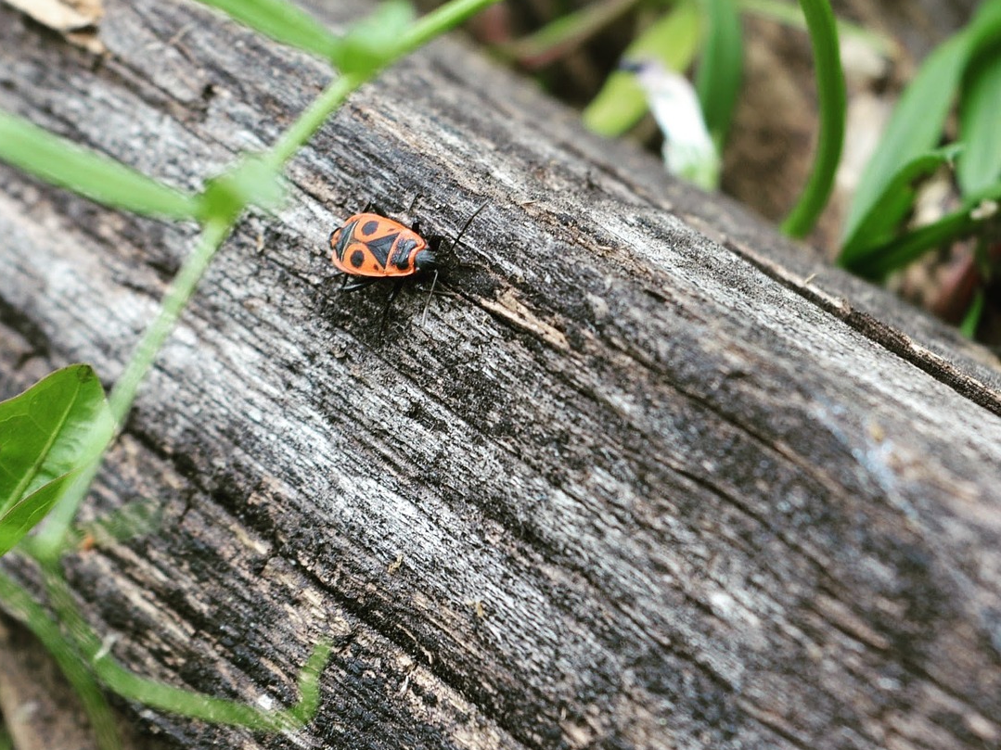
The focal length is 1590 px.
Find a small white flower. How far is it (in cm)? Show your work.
Location: (678, 122)
Edges: (646, 57), (712, 188)
Span in pixels = √((712 − 646)² + (188 − 57)²) = 147 px
Real span ≈ 1.6 cm
Distance = focal length × real span / span in pixels = 1590 × 1.6 / 147 = 17.3 cm
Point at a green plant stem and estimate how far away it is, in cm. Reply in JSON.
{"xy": [823, 61], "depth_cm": 14.6}
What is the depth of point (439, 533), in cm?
12.5
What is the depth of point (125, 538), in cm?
13.8
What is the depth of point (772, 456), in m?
0.116
